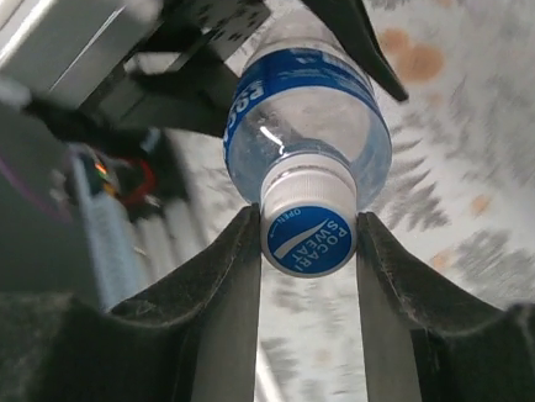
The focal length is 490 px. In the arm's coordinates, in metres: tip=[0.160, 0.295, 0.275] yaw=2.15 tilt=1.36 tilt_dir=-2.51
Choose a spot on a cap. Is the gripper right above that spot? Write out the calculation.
Cap: at (308, 189)
Where the gripper would land: (312, 219)
Error right in the picture ≈ 0.003 m
Error up in the picture ≈ 0.004 m
Picture right, in the arm's axes = (cos(yaw), sin(yaw)) = (cos(2.15), sin(2.15)) = (-0.547, 0.837)
Picture up, in the arm's axes = (-sin(yaw), cos(yaw)) = (-0.837, -0.547)
Move = error right * picture right + error up * picture up = 0.003 * (-0.547, 0.837) + 0.004 * (-0.837, -0.547) = (-0.005, 0.000) m
Target = tip + move = (0.160, 0.295) + (-0.005, 0.000) = (0.155, 0.295) m
Length of the move = sqrt((-0.005)^2 + 0.000^2) = 0.005 m
Lined up (within 0.02 m)? 0.005 < 0.02, so yes
